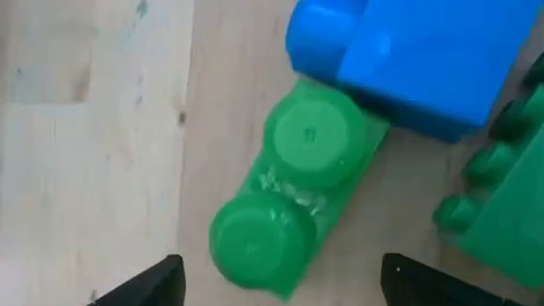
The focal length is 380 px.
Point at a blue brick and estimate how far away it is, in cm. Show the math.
Location: (416, 47)
Opposite edges: (292, 65), (511, 65)
Span in pixels = 511 - 292 = 219 px
Actual span ~ 5.9 cm
Depth = focal length * actual span / span in pixels = 380 * 5.9 / 219 = 10.2 cm
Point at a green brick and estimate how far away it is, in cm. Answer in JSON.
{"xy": [538, 176], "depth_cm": 9.1}
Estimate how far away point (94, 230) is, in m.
0.164
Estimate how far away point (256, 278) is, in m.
0.108
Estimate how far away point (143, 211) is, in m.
0.156
